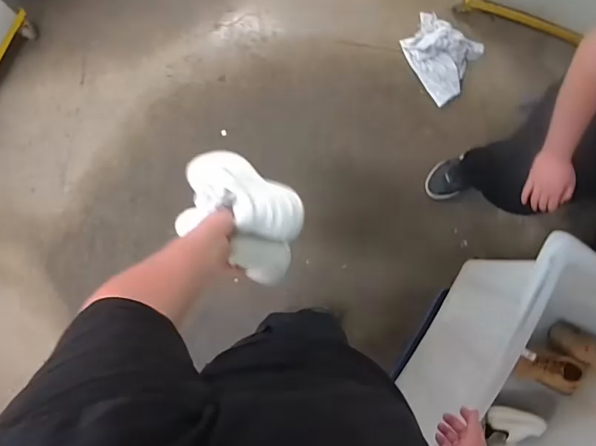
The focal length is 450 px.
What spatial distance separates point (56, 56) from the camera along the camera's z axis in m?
1.60

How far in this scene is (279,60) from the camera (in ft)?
5.26

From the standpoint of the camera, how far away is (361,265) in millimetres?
1580

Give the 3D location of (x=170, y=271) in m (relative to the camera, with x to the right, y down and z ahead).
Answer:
(-0.159, 0.061, 0.548)

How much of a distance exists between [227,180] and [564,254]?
674 mm

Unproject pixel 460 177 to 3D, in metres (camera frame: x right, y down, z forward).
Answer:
(0.579, -0.158, 1.528)

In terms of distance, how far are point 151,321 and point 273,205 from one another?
385mm

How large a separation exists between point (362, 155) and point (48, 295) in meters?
1.33

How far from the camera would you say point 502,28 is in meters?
1.55

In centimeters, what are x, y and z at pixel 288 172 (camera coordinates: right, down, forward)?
(-3.2, -17.4, 156.5)

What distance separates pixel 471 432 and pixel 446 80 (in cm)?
128.9

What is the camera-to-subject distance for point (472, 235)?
1.56 metres

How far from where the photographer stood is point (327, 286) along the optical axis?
1609mm

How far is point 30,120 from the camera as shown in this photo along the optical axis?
1.60 meters

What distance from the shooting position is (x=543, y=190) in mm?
941

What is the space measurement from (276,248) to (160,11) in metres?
1.35

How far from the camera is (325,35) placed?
5.366 feet
